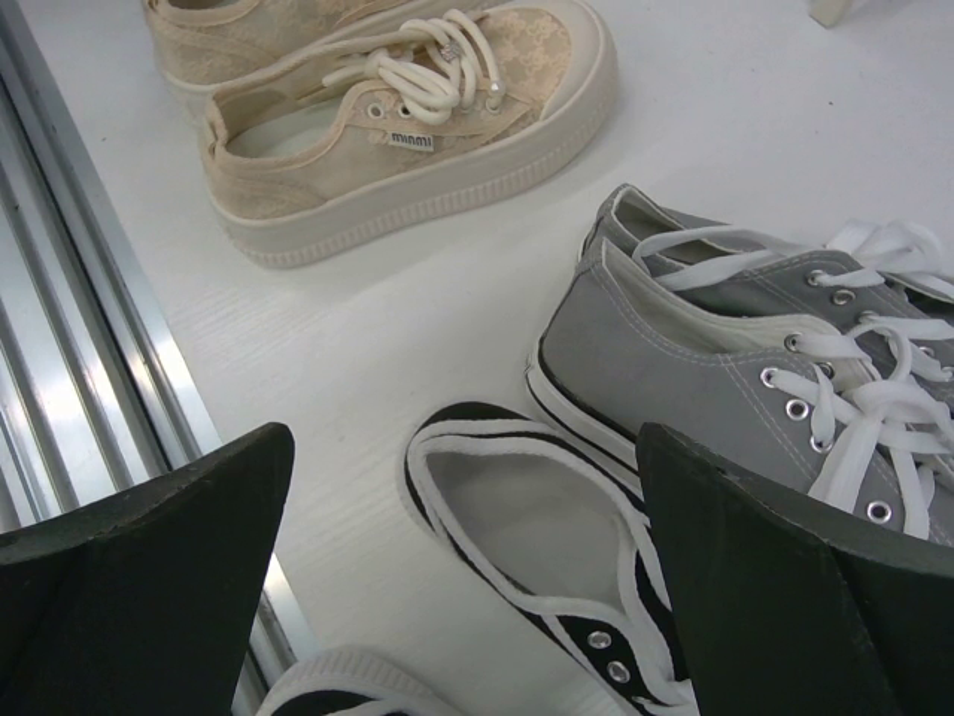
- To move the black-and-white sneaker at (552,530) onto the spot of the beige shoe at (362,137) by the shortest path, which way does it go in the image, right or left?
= left
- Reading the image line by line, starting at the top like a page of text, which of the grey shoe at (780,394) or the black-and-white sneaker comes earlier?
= the grey shoe
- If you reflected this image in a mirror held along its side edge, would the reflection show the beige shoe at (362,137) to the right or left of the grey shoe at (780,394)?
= right
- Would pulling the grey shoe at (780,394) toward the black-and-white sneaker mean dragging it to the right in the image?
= no
